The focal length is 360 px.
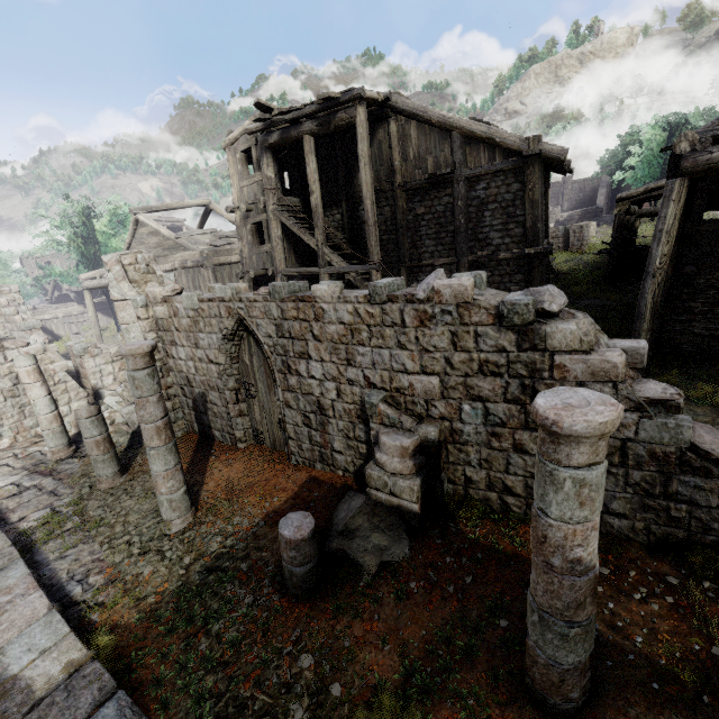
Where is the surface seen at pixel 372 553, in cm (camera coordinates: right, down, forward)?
(21, 312, 578)

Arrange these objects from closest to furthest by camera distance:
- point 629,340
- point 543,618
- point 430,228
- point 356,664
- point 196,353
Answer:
point 543,618, point 356,664, point 629,340, point 196,353, point 430,228

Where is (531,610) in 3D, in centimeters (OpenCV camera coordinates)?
(163, 238, 341)

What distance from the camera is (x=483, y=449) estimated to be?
6.02 meters

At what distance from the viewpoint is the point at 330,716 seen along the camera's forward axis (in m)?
3.98

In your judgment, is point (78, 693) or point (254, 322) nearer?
point (78, 693)

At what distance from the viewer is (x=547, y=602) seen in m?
3.20

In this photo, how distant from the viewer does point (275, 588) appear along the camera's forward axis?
5.61m

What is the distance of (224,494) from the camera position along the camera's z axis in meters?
8.09

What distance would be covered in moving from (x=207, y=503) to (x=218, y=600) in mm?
2672

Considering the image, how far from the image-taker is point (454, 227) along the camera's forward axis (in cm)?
1328

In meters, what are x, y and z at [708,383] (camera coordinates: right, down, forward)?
(8.44, 0.58, 8.70)

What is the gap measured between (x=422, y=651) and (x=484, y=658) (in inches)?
28.5

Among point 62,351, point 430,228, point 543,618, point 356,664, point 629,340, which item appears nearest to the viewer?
point 543,618

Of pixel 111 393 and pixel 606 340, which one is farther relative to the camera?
pixel 111 393

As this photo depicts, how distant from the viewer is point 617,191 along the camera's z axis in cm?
5359

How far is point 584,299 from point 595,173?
148 feet

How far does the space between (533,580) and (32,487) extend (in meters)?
12.6

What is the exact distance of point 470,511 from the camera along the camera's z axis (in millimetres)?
6082

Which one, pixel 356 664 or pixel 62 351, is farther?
pixel 62 351

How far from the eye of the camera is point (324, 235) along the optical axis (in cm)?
1392

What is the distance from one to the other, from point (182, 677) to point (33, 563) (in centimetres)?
474

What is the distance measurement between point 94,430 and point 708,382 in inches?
596
